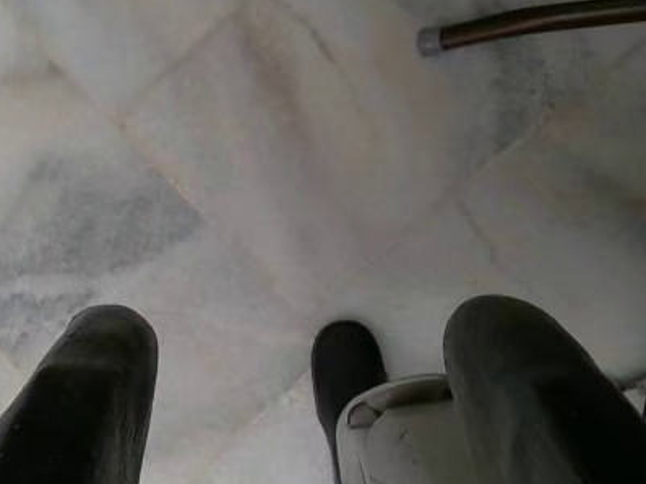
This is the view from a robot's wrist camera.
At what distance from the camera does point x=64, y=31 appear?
That's 65.1 cm.

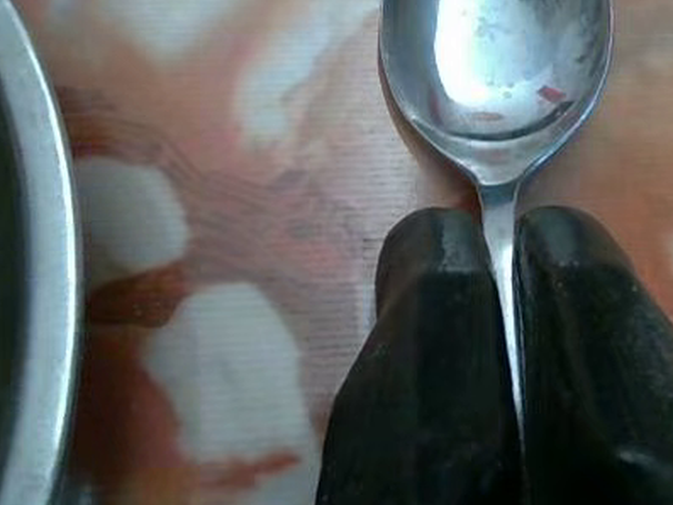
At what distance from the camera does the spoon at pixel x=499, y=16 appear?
That's 11.6 cm.

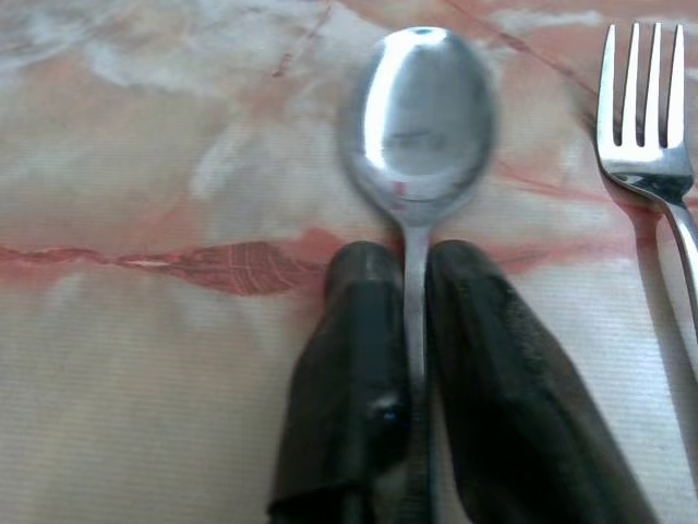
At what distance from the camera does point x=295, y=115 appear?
That's 14.0 cm.

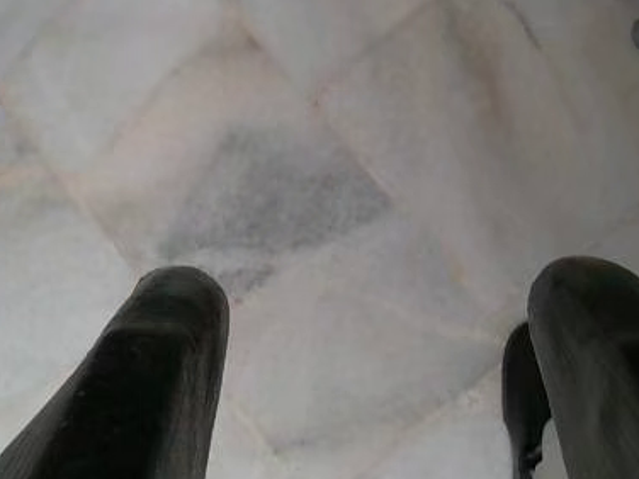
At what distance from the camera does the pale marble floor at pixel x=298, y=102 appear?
That's 68.1 cm.

